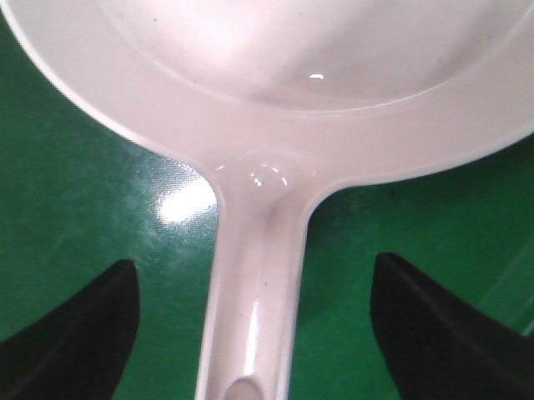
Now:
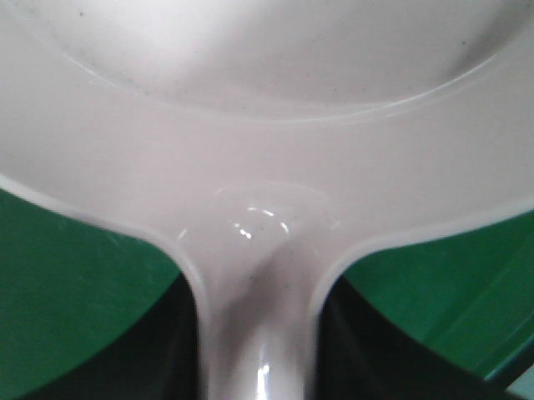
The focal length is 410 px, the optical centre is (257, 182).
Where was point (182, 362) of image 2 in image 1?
on the gripper
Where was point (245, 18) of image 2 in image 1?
out of view
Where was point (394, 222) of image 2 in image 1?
[418, 136]
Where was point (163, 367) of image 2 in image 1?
on the gripper
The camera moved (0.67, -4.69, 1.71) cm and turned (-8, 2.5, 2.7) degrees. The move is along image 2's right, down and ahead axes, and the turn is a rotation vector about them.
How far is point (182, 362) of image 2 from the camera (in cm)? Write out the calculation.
In image 1: it moves with the camera, so can't triangulate
Estimated depth ≈ 9.1 cm
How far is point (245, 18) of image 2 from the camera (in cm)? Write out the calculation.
In image 1: out of view, so can't triangulate
Estimated depth ≈ 12.3 cm
